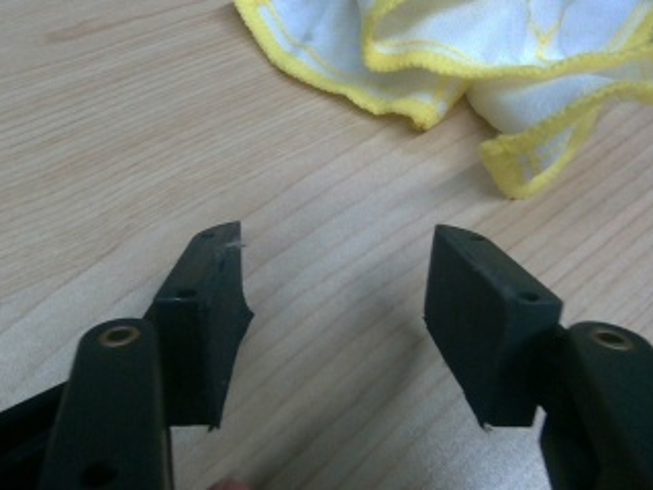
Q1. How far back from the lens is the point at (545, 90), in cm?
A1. 12.9cm.

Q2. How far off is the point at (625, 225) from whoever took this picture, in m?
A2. 0.136m.

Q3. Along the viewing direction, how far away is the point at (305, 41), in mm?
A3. 156mm.

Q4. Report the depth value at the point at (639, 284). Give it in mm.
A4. 127mm.

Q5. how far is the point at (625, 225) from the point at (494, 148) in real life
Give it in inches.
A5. 1.9in.

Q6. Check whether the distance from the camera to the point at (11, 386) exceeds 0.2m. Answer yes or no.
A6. No.

